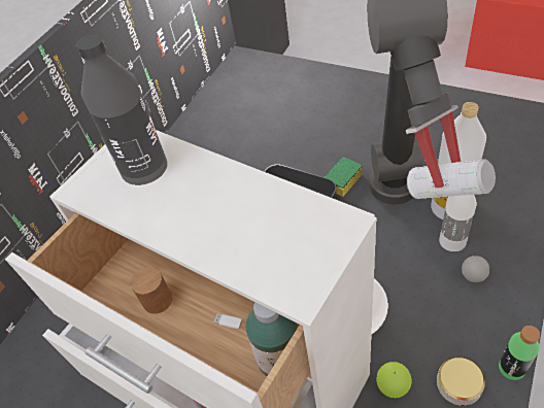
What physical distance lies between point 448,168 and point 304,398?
0.414 meters

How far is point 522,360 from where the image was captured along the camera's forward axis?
96.5 cm

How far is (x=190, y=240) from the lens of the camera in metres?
0.705

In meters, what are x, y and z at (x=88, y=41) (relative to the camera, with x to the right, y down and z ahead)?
(-0.209, -0.185, 0.640)

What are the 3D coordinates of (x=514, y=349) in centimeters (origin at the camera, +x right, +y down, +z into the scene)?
(43.2, 25.9, 96.4)

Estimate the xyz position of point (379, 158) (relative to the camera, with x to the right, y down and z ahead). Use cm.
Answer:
(24.6, -10.5, 125.7)

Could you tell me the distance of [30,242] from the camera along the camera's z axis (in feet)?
4.032

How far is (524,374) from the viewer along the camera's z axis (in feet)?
3.379

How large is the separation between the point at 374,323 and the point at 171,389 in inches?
17.06

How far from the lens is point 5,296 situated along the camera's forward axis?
1203 mm

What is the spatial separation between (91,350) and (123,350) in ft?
0.183

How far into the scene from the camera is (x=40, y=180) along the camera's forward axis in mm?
1211

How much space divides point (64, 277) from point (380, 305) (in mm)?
623

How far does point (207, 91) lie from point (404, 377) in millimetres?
1059

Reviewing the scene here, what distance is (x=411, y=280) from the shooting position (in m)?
1.198

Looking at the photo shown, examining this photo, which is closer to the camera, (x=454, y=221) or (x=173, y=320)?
(x=173, y=320)

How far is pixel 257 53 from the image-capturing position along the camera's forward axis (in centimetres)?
179.8

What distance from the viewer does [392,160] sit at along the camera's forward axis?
4.097ft

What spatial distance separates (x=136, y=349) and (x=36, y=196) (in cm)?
64.4
